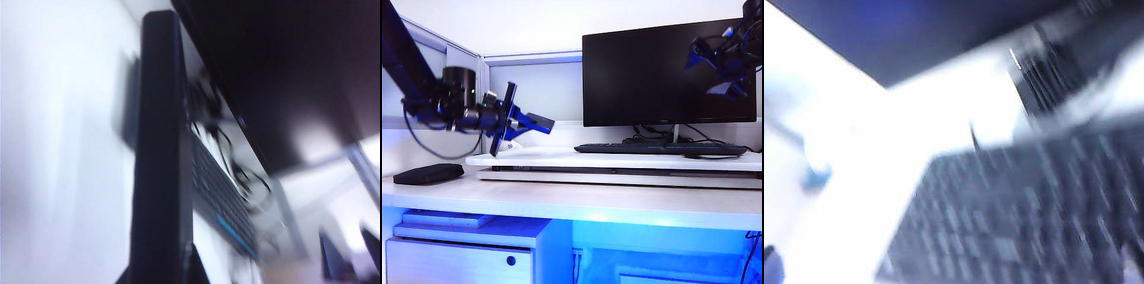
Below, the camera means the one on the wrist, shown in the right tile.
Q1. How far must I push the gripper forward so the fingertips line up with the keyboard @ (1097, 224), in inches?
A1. Around 5.0 in to go.

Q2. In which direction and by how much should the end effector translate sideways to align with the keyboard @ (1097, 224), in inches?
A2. Probably 2.7 in right.

